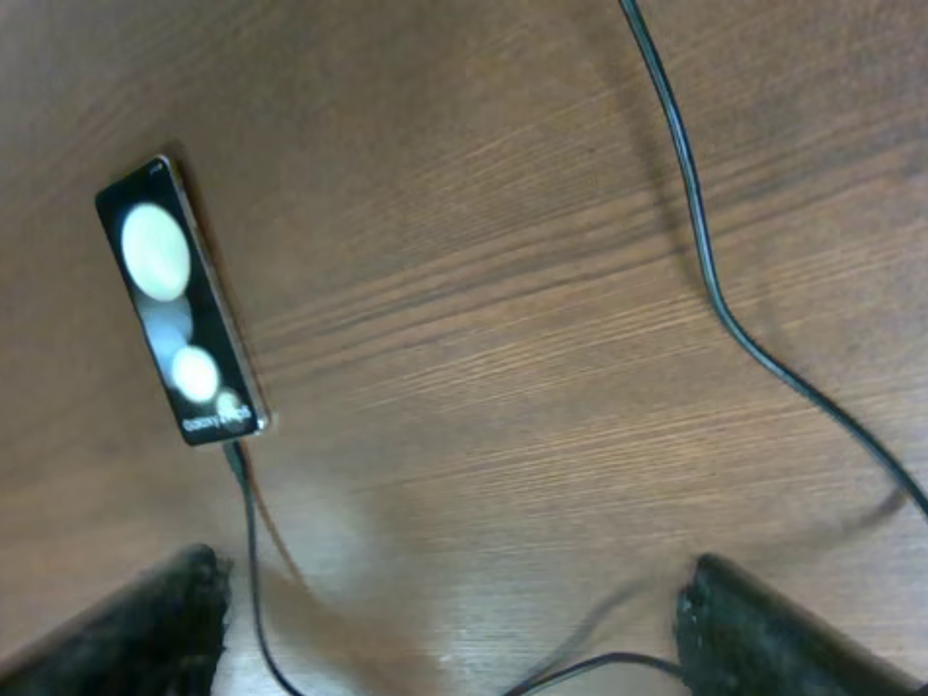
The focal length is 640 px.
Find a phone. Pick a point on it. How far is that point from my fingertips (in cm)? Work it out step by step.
Where the fingertips would meet: pixel (458, 582), depth ≈ 9.5 cm
Phone: pixel (143, 203), depth ≈ 36.4 cm
Ahead = object depth - fingertip depth = 36.4 - 9.5 = 26.9 cm
Right of the fingertips ≈ -18.3 cm
Down from the fingertips ≈ -11.9 cm
Straight-line distance = √(ahead² + right² + down²) = √(26.9² + (-18.3)² + (-11.9)²) = 34.6 cm
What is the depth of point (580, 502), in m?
0.295
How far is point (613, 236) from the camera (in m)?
0.260
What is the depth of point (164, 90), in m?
0.347
